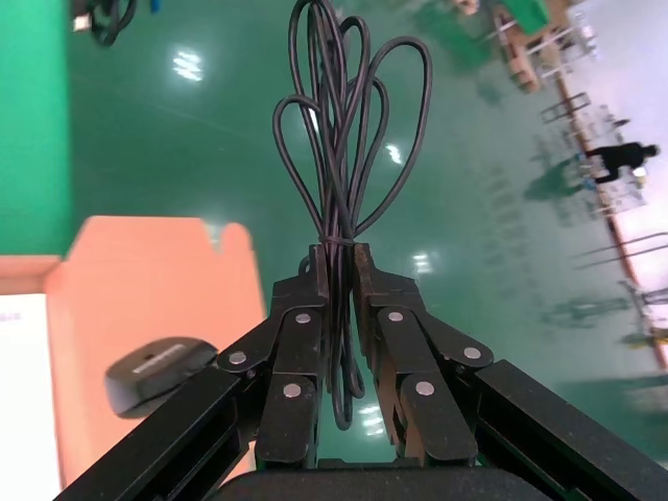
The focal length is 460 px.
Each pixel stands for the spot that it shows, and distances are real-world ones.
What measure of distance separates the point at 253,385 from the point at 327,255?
0.058 metres

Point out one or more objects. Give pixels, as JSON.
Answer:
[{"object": "mouse", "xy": [160, 372]}]

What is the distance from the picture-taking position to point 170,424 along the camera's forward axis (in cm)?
7.9

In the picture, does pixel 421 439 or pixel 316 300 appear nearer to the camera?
pixel 421 439

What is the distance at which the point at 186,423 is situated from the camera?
0.261ft

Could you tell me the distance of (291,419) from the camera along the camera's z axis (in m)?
0.080

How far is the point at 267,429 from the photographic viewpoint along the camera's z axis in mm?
78

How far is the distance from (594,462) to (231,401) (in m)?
0.064

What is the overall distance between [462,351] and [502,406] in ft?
0.052

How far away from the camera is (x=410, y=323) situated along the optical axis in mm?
110

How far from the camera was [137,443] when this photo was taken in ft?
0.245

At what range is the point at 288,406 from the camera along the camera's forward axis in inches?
3.27

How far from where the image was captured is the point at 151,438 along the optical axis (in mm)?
76

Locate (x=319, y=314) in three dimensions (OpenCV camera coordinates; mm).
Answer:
(-4, 16, 116)

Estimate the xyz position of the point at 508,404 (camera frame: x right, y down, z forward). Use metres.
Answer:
(0.033, 0.029, 0.087)
